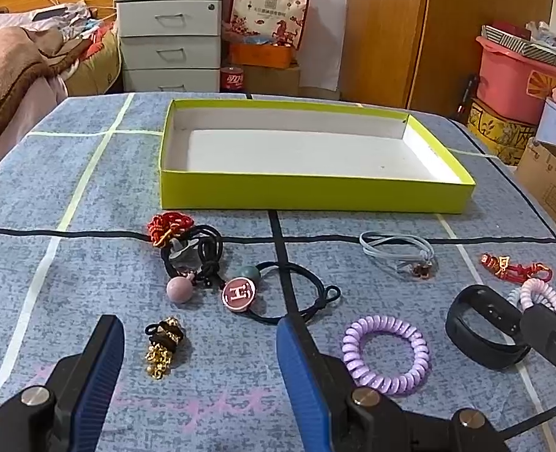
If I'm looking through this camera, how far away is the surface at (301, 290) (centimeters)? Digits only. 23.0
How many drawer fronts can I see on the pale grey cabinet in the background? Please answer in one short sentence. Three drawer fronts are visible.
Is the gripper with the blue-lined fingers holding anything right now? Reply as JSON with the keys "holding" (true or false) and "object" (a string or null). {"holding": false, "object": null}
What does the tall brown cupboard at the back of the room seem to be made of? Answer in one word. Wood
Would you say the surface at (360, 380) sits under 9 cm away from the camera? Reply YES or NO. NO
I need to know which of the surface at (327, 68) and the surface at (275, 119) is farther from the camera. surface at (327, 68)
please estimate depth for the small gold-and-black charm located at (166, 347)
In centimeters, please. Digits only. 17.5
